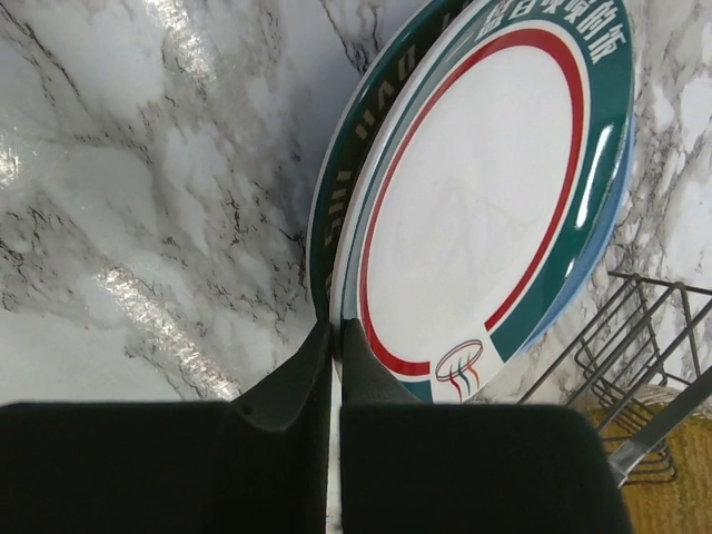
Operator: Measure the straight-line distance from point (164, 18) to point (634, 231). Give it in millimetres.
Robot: 341 mm.
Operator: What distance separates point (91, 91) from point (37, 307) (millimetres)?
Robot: 81 mm.
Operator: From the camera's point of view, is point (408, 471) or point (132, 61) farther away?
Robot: Point (132, 61).
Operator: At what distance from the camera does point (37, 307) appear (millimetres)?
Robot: 159 mm.
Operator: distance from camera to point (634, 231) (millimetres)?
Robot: 333 mm.
